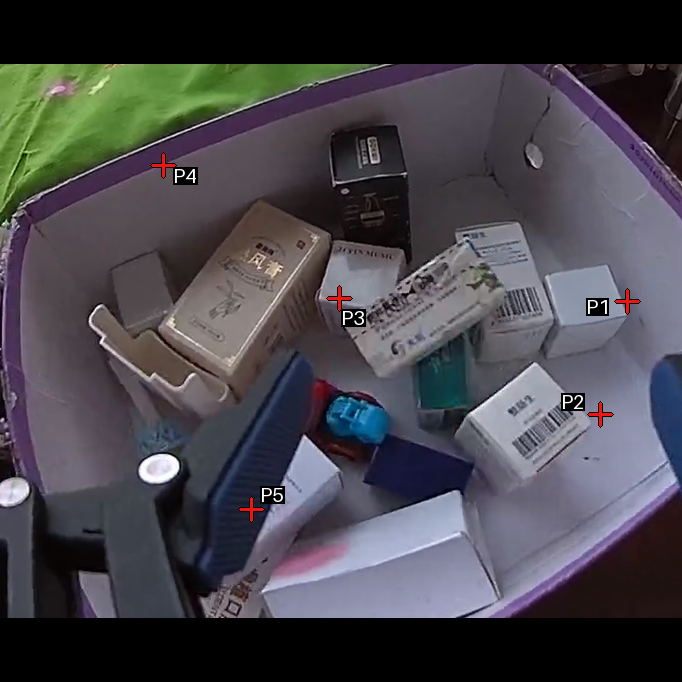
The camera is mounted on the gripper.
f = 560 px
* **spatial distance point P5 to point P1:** 27.1 centimeters.
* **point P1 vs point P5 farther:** Point P1.
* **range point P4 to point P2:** 27.2 centimeters.
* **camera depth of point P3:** 29.8 centimeters.
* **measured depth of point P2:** 29.4 centimeters.
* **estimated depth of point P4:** 27.0 centimeters.
